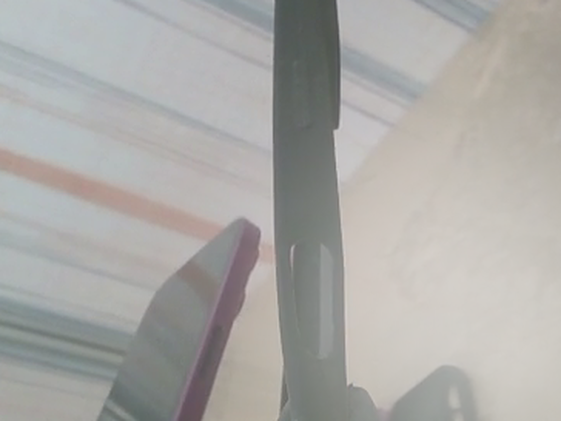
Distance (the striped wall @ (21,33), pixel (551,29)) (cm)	40.2
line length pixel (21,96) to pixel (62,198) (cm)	13.3
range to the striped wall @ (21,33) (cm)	50.2
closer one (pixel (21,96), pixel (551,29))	pixel (551,29)
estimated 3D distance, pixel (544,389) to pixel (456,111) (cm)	22.8
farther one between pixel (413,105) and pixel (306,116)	pixel (413,105)
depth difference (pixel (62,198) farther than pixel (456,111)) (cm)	20.4
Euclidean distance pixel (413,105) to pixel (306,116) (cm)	44.0
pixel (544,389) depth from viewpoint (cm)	28.5
